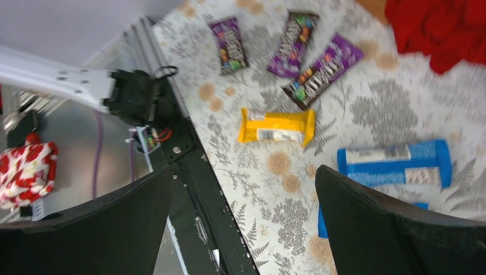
[request] Should an alarm that triggers when the glossy purple candy packet @ column 341, row 55 is left of the gripper in the camera view stay silent?
[reply] yes
[request] To keep the overlapping blue bag @ column 414, row 163 in the shot while discarding one half, right or left, which half goes?
[reply] left
